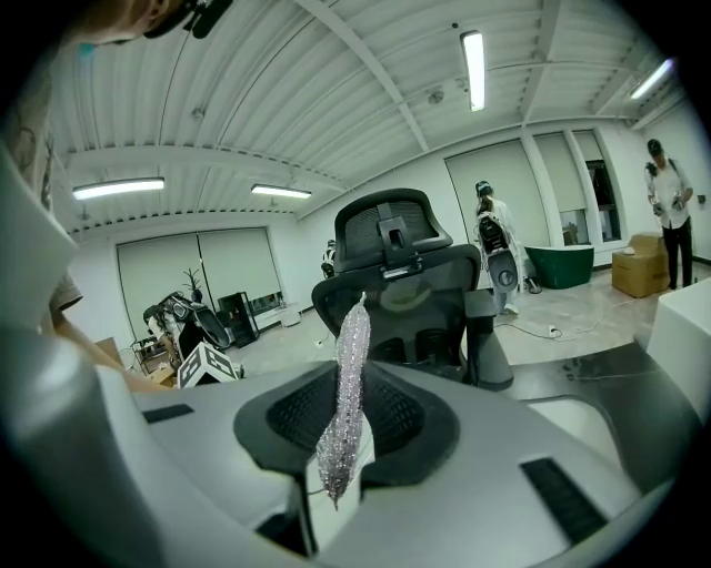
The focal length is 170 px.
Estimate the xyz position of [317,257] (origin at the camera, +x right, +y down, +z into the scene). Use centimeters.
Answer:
(-103.3, -63.9, 468.2)

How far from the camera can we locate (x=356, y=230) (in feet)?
1.490

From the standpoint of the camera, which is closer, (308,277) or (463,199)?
(463,199)

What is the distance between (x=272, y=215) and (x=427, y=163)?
3878 millimetres

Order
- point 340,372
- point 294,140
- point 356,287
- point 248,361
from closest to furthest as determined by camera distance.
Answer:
1. point 340,372
2. point 356,287
3. point 294,140
4. point 248,361

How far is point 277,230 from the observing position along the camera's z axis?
4169mm

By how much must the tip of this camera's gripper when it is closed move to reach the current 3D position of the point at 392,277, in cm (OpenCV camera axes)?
(10.1, -5.9, 29.1)

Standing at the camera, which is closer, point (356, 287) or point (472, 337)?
point (472, 337)

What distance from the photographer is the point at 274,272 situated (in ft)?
13.729

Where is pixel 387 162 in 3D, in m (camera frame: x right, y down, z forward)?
(0.685, -2.402, 2.970)

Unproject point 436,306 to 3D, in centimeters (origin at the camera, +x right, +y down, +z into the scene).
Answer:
(25.9, 8.3, 49.2)

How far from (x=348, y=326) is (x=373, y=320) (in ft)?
1.311

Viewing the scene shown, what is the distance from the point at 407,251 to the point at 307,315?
13.318ft

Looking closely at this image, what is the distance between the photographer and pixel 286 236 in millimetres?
4375

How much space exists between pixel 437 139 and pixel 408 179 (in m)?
0.939

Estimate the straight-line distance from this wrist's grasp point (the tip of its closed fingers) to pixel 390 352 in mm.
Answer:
516

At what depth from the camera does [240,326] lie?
2.985 metres

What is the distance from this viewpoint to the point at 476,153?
87.30 inches

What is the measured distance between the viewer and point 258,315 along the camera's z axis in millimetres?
3500

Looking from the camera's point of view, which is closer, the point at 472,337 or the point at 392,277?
the point at 472,337

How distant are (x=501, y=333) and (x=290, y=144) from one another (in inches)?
141.97

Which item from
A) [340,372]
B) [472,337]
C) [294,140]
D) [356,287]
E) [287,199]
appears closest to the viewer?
[340,372]

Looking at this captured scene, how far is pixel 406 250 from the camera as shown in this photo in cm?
36.6

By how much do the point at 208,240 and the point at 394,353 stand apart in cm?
429.7

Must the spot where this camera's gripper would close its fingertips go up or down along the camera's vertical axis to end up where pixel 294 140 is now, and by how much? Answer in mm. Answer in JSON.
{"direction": "up", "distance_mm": 2017}

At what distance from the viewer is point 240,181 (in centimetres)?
234.5

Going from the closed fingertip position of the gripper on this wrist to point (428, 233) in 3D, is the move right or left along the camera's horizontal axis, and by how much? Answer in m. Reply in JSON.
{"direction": "right", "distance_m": 0.215}
